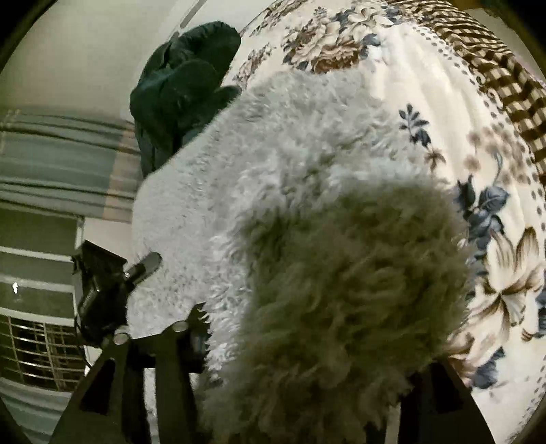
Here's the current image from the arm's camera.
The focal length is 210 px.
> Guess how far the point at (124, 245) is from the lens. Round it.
134 centimeters.
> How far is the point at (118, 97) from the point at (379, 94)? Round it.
181 centimeters.
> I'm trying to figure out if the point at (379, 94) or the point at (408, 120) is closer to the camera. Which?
The point at (408, 120).
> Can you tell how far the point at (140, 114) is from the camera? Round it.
63 centimeters.
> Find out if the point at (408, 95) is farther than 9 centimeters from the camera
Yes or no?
Yes.
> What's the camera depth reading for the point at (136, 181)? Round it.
143 centimeters.
